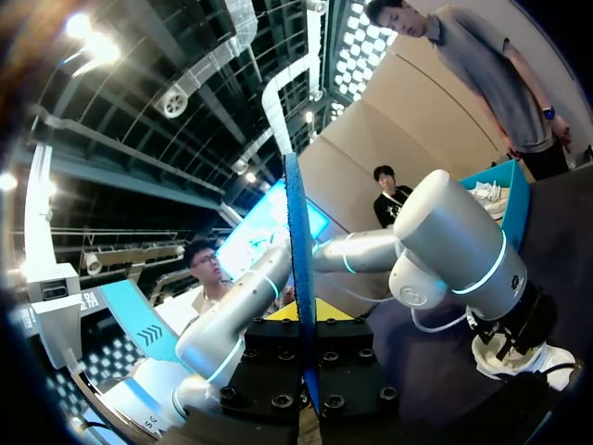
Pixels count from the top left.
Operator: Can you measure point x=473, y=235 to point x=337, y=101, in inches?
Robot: 291.1
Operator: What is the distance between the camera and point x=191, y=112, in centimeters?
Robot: 411.3
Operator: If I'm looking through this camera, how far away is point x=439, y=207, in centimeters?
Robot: 14.8
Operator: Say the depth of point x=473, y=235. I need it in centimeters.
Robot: 13.9
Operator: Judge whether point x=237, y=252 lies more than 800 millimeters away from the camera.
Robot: Yes
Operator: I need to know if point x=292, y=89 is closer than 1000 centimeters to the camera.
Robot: Yes
